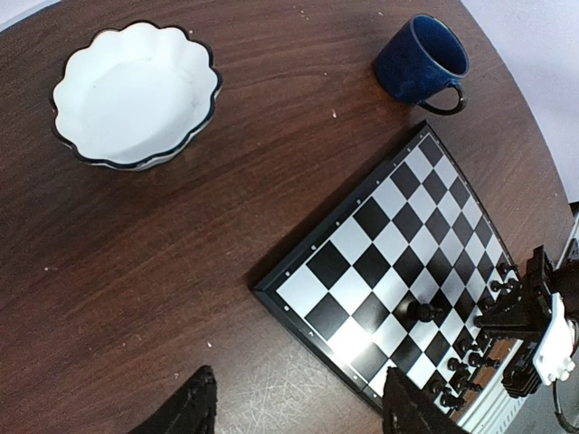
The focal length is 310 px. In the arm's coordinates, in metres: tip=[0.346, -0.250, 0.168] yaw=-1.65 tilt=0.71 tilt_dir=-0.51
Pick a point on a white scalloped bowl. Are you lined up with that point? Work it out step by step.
White scalloped bowl: pixel (136, 94)
Spot straight below the gripper: (236, 326)
Gap right in the picture ≈ -0.106 m
Gap up in the picture ≈ 0.194 m
Picture right, in the arm's axes = (cos(yaw), sin(yaw)) = (cos(-1.65), sin(-1.65)) = (-0.079, -0.997)
Picture up, in the arm's axes = (-sin(yaw), cos(yaw)) = (0.997, -0.079)
Move = gap right · picture right + gap up · picture up = -0.106 · (-0.079, -0.997) + 0.194 · (0.997, -0.079) = (0.202, 0.090) m
Target = tip + move = (0.346, -0.250) + (0.202, 0.090) = (0.548, -0.160) m
Distance to move = √(0.202² + 0.090²) = 0.221 m
Lined up (within 0.02 m)? 0.221 ≥ 0.02, so no
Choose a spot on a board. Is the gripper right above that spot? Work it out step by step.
Board: pixel (412, 237)
Spot straight below the gripper: (236, 326)
Gap right in the picture ≈ 0.172 m
Gap up in the picture ≈ 0.082 m
Picture right, in the arm's axes = (cos(yaw), sin(yaw)) = (cos(-1.65), sin(-1.65)) = (-0.079, -0.997)
Picture up, in the arm's axes = (-sin(yaw), cos(yaw)) = (0.997, -0.079)
Move = gap right · picture right + gap up · picture up = 0.172 · (-0.079, -0.997) + 0.082 · (0.997, -0.079) = (0.068, -0.178) m
Target = tip + move = (0.346, -0.250) + (0.068, -0.178) = (0.414, -0.428) m
Distance to move = √(0.068² + (-0.178)²) = 0.191 m
Lined up (within 0.02 m)? 0.191 ≥ 0.02, so no
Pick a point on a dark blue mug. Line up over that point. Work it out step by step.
Dark blue mug: pixel (422, 61)
Spot straight below the gripper: (236, 326)
Gap right in the picture ≈ 0.161 m
Gap up in the picture ≈ 0.256 m
Picture right, in the arm's axes = (cos(yaw), sin(yaw)) = (cos(-1.65), sin(-1.65)) = (-0.079, -0.997)
Picture up, in the arm's axes = (-sin(yaw), cos(yaw)) = (0.997, -0.079)
Move = gap right · picture right + gap up · picture up = 0.161 · (-0.079, -0.997) + 0.256 · (0.997, -0.079) = (0.243, -0.181) m
Target = tip + move = (0.346, -0.250) + (0.243, -0.181) = (0.589, -0.431) m
Distance to move = √(0.243² + (-0.181)²) = 0.303 m
Lined up before the move (within 0.02 m)? 0.303 ≥ 0.02, so no
